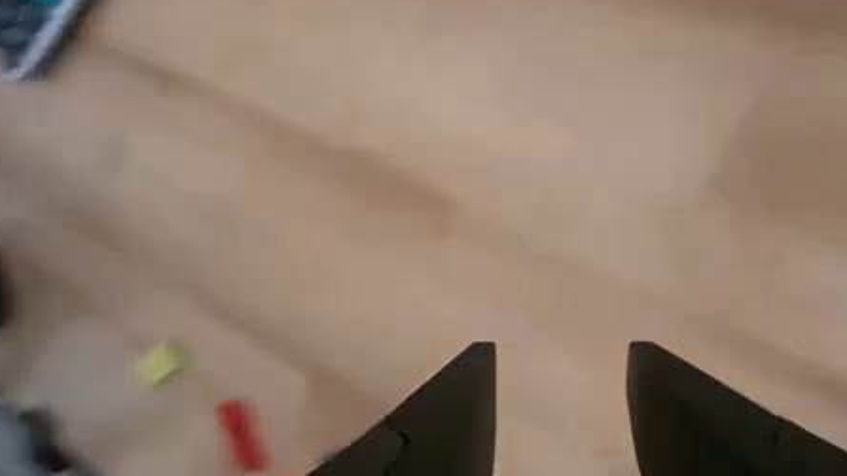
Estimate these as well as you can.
- How far away is the red eraser from the hand's fingertips?
- 360 mm.
